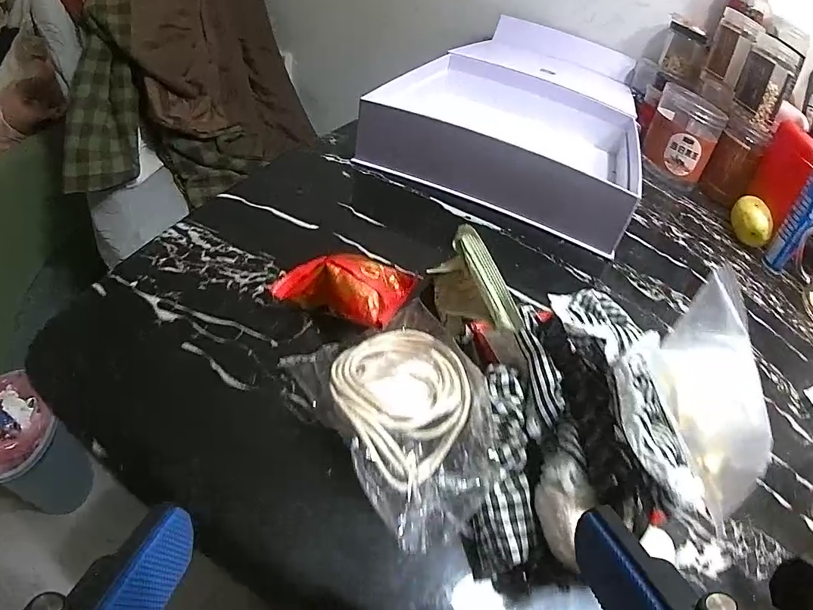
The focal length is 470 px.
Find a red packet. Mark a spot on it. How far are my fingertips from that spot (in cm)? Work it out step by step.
Where the fingertips would meet: pixel (378, 492), depth ≈ 13.1 cm
Red packet: pixel (347, 287), depth ≈ 22.7 cm
Forward = object depth − fingertip depth = 22.7 − 13.1 = 9.6 cm
Right of the fingertips ≈ -1.6 cm
Down from the fingertips ≈ -7.6 cm
Distance = √(forward² + right² + down²) = √(9.6² + (-1.6)² + (-7.6)²) = 12.3 cm
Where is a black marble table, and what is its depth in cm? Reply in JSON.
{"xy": [200, 344], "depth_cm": 23.3}
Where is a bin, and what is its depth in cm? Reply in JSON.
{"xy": [18, 442], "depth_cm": 64.2}
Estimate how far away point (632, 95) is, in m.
0.494
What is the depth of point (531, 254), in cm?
30.9
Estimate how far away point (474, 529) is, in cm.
18.4
